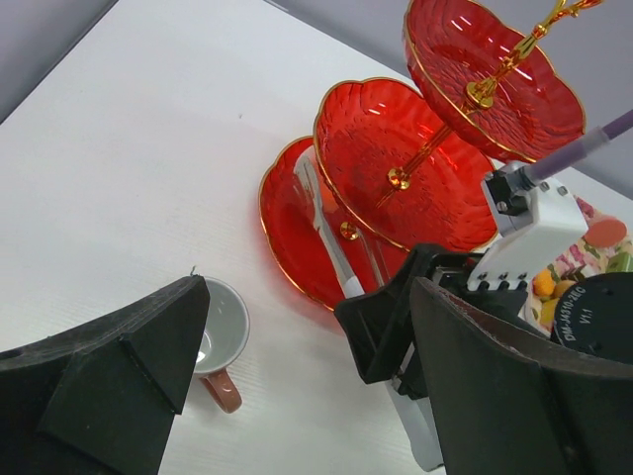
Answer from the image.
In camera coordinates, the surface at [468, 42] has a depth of 11 inches.
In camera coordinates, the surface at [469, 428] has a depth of 4 inches.
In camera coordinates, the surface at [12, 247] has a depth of 13 inches.
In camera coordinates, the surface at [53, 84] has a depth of 16 inches.
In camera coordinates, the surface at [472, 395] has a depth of 3 inches.
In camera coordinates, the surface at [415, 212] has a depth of 14 inches.
